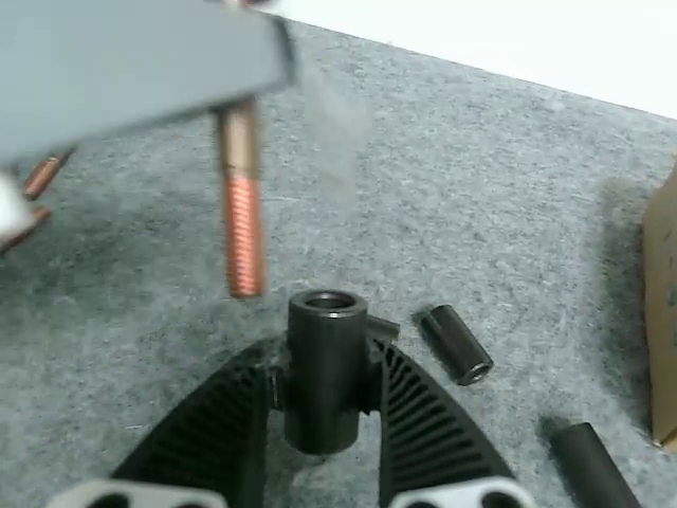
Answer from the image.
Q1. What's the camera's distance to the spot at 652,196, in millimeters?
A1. About 316mm.

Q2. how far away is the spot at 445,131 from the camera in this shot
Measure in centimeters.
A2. Somewhere near 35.4cm.

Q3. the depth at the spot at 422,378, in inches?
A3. About 4.2in.

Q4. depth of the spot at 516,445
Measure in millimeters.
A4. That's 197mm.

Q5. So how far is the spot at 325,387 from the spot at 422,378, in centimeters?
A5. I'd say 2.2cm.

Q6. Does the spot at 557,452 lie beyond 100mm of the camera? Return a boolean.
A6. True

